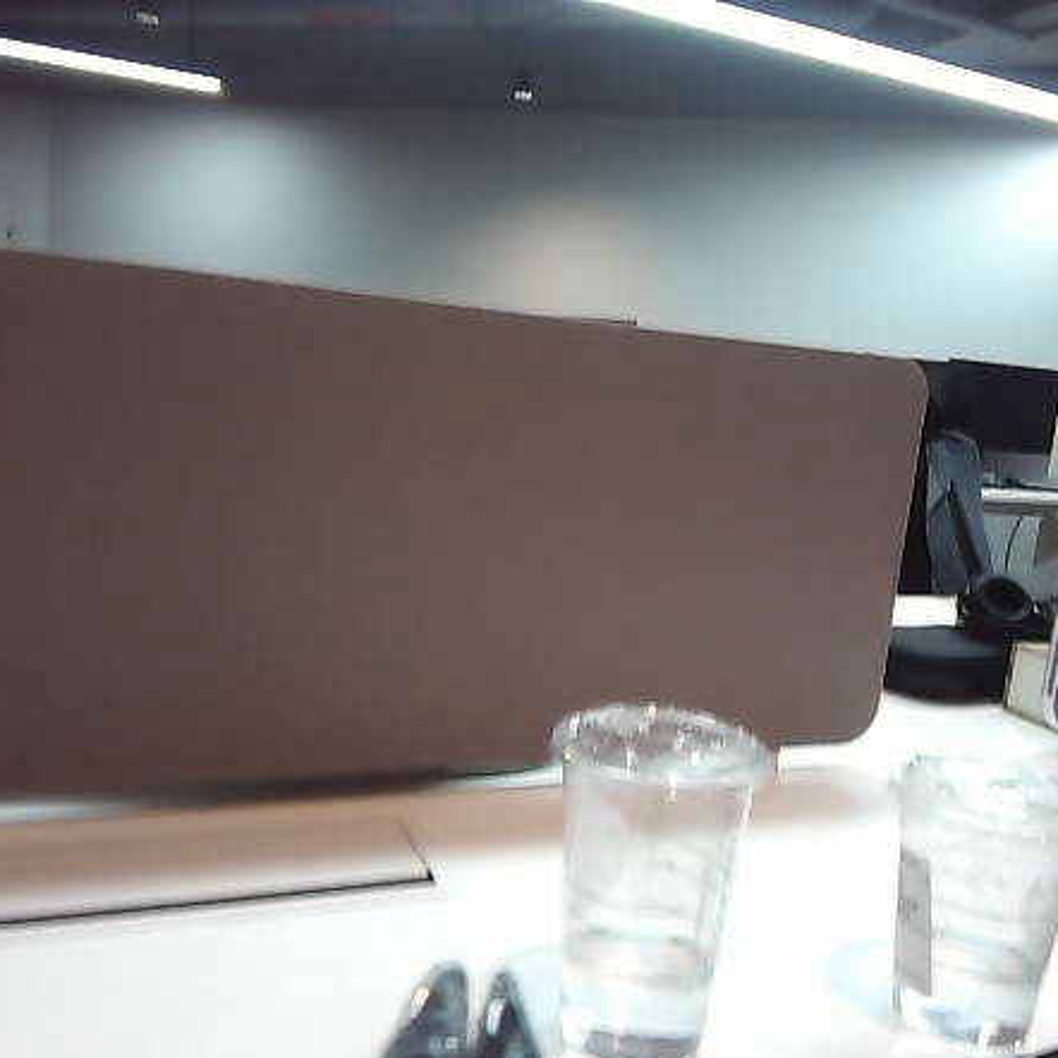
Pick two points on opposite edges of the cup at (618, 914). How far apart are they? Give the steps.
Physical span ~ 15.6 cm
Opposite edges: (582, 1051), (674, 707)
Span in pixels = sqrt((674 - 582)**2 + (1051 - 707)**2) = 356 px
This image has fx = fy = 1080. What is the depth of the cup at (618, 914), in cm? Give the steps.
Distance = focal length * physical span / span in pixels = 1080 * 15.6 / 356 = 47.3 cm
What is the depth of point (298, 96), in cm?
436.8
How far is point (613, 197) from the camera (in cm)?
457.1
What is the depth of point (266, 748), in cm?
71.9
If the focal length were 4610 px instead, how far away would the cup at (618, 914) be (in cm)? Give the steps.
Distance = focal length * physical span / span in pixels = 4610 * 15.6 / 356 = 202.0 cm
